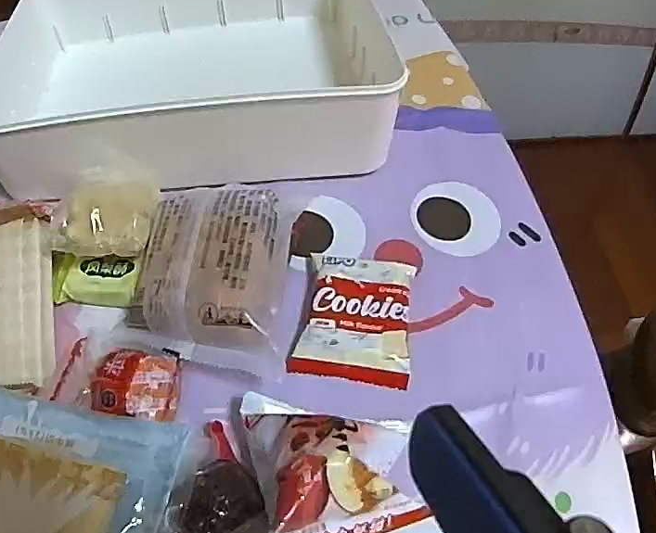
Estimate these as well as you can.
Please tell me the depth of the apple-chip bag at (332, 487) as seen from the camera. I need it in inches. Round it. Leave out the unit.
9
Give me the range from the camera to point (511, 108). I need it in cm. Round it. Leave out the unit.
133
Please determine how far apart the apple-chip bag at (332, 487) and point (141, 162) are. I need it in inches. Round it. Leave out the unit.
10
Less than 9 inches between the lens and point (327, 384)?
No
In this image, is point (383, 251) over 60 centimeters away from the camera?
No
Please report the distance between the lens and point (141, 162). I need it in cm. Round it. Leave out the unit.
37
